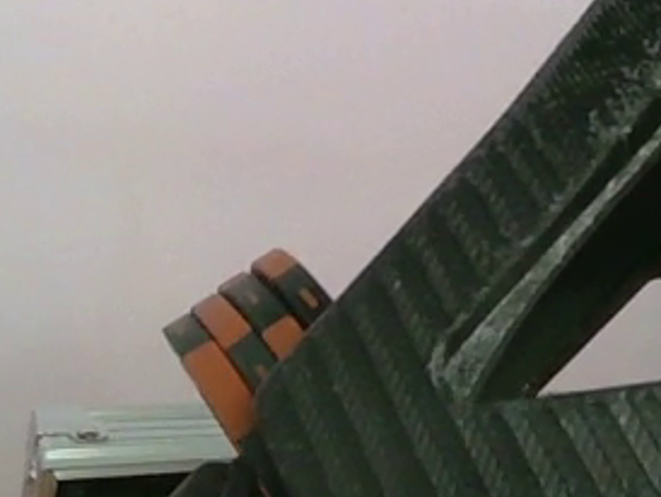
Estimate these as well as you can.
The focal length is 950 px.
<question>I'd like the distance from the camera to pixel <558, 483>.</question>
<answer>About 70 millimetres.</answer>
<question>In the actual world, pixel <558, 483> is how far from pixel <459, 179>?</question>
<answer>About 26 millimetres.</answer>
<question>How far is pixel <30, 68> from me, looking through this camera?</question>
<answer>About 506 millimetres.</answer>
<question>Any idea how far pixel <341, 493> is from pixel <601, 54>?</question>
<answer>About 42 millimetres.</answer>
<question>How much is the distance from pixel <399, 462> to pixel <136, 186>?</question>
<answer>About 496 millimetres.</answer>
